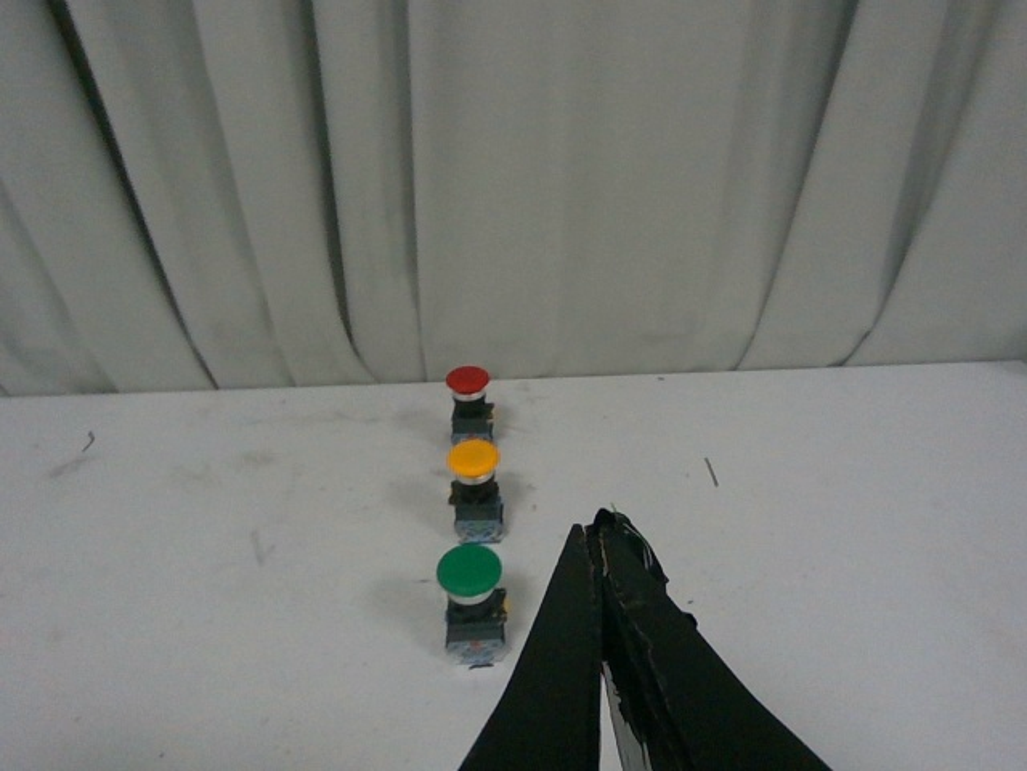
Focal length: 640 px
**Depth estimate for the yellow button located at (475, 456), please.
[A] 1.641 m
[B] 0.454 m
[C] 0.697 m
[D] 1.069 m**
[B]

**How far away does the red button located at (466, 381) sit from the point where this was shot?
[A] 0.310 m
[B] 0.967 m
[C] 0.548 m
[D] 0.176 m**
[C]

**How wide do my fingers need to spread to hold the yellow button located at (475, 456)?
[A] 0.036 m
[B] 0.058 m**
[A]

**Determine the distance from the yellow button located at (475, 456) to the red button located at (466, 381).
[A] 0.226 m
[B] 0.110 m
[C] 0.053 m**
[B]

